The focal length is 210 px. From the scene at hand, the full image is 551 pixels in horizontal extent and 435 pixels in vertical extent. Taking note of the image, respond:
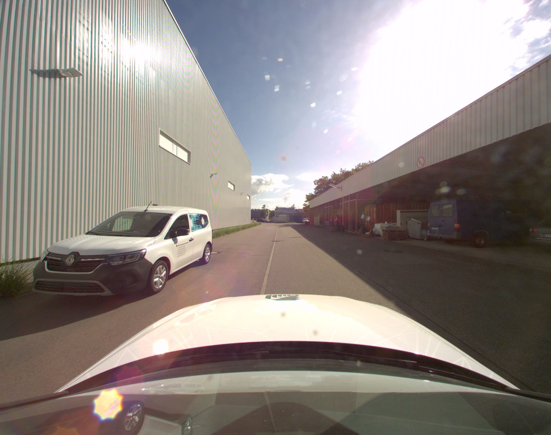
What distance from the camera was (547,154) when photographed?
11418 mm

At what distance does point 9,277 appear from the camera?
3682mm

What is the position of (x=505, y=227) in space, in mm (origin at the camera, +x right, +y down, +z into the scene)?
(10453, 528, 9523)

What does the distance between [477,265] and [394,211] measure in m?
11.5

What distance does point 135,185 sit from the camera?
33.6 ft

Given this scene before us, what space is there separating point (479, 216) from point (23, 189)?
55.4 ft

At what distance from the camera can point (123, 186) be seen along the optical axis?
31.0 feet

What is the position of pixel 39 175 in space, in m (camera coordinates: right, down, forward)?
(-7.18, -1.19, 6.18)

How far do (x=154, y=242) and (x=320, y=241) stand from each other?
411 inches

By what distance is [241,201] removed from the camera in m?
37.6

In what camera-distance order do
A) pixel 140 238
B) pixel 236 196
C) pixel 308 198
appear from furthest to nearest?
1. pixel 308 198
2. pixel 236 196
3. pixel 140 238

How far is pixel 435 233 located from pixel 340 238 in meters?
5.78

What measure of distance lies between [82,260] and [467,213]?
531 inches

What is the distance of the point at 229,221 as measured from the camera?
1142 inches

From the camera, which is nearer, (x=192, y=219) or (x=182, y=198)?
(x=192, y=219)

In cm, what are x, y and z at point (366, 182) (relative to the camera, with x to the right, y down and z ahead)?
(714, -275, 1696)

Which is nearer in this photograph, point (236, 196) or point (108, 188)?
point (108, 188)

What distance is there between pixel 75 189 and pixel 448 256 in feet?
44.3

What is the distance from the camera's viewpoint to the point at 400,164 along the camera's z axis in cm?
1220

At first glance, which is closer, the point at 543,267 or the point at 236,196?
the point at 543,267

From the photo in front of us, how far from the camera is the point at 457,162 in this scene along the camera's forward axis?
45.3 feet

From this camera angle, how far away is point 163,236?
4371mm

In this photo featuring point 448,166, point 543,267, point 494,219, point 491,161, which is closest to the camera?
point 543,267
